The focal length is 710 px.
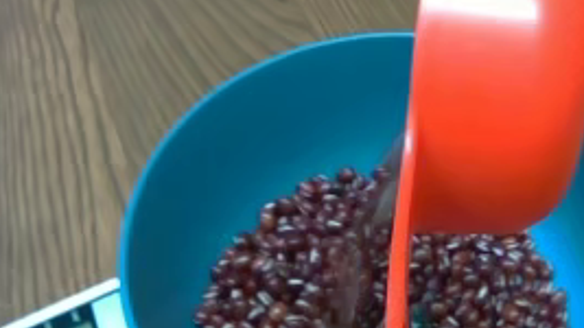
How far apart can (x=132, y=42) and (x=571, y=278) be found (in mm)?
285

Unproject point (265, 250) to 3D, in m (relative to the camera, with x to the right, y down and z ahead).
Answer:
(-0.008, 0.031, 0.259)

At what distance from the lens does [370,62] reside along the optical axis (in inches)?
10.40

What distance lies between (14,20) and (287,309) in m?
0.290

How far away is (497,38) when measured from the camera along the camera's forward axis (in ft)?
0.360

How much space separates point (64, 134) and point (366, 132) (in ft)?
0.571

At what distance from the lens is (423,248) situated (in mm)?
257

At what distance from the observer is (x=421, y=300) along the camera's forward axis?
0.244m

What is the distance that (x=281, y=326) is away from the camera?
23.6 centimetres

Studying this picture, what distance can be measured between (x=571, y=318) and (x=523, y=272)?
0.080 ft

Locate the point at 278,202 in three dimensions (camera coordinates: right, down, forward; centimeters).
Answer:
(-0.4, 1.5, 27.6)

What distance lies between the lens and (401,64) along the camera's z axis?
263mm

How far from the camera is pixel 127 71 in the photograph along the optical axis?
41.3 centimetres

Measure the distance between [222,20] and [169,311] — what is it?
0.823 ft

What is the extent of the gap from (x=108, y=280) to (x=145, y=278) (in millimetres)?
91

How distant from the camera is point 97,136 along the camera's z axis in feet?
1.251

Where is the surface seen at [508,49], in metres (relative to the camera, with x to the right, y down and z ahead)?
(0.034, -0.018, 0.110)

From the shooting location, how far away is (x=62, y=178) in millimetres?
365
